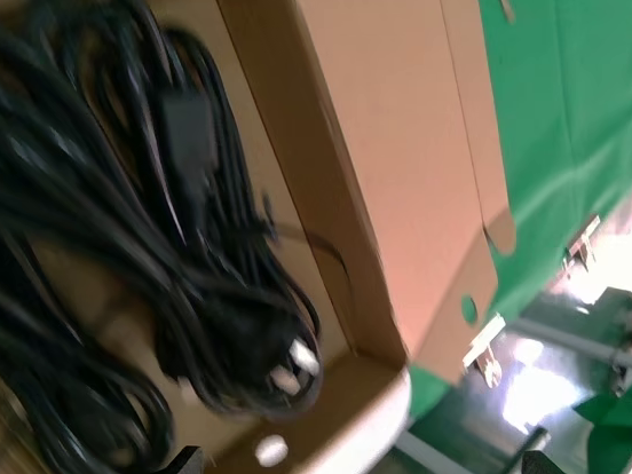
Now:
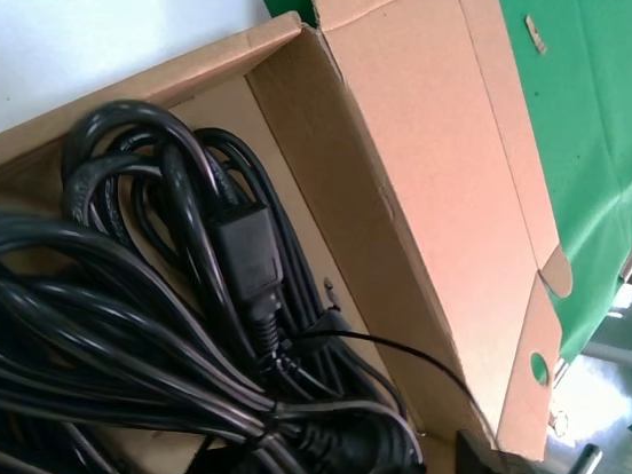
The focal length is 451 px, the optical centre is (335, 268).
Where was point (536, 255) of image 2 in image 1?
[482, 209]
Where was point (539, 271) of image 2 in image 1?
[484, 227]
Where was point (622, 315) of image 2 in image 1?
[588, 311]
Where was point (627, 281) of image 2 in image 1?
[574, 255]
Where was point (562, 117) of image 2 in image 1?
[524, 85]
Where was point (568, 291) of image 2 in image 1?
[510, 251]
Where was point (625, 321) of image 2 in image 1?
[590, 316]
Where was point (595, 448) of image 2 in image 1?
[544, 431]
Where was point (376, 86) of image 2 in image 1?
[328, 11]
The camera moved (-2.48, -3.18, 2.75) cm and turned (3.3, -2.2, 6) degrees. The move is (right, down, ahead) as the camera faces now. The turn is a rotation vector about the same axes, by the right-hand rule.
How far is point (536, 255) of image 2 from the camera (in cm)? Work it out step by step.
Match in image 1: (482, 209)
Lens distortion: small
Corrected for the turn = (482, 209) rotated by (-3.3, 2.2, -6) degrees = (495, 219)
Disparity in x = 495 - 536 = -41 px
Pixels from centre = 495 - 335 = 160 px
Depth = (focal length * move right - pixels from centre * move ahead) / disparity = (451 * (-2.48) - 160 * 2.75) / (-41) = (-1118.48 - 440) / (-41) = -1558.48 / (-41) = 38.0 cm
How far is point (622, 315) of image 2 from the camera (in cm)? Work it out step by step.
Match in image 1: (588, 311)
Lens distortion: small
Corrected for the turn = (588, 311) rotated by (-3.3, 2.2, -6) degrees = (617, 310)
Disparity in x = 617 - 622 = -5 px, too small to triangulate
Estimated depth ≈ 239.8 cm
